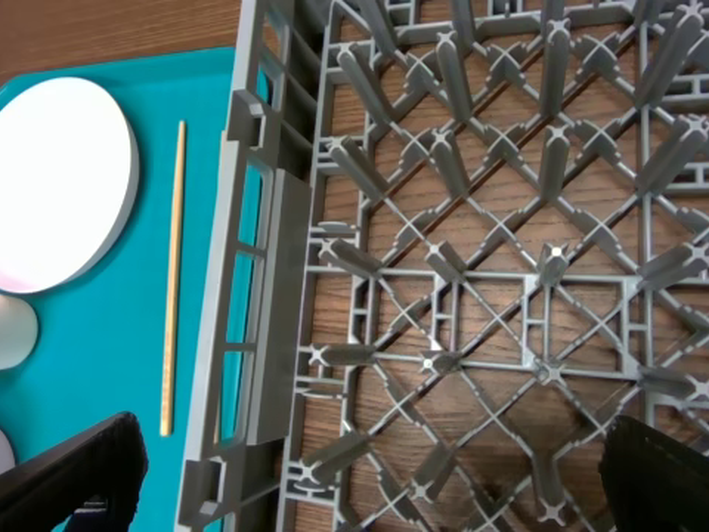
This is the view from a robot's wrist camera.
Input: Need to know how much deeper the spot at (48,404) is than the spot at (557,306).
Output: Around 11.7 cm
Input: What's the difference between how far the spot at (198,163) is and how far the spot at (432,481) is from the camera?
Output: Around 17.8 cm
Input: If you measured from the camera, would the spot at (401,173) or the spot at (0,463) be closer?
Output: The spot at (401,173)
Input: Measure the spot at (198,163) to the spot at (557,306), straight line.
Output: Around 28.4 cm
Input: Kindly provide the distance between the spot at (432,481) and the spot at (381,318).
Output: Around 12.0 cm
Input: What's the distance from my viewpoint to the spot at (381,318)?
Output: Around 30.8 cm
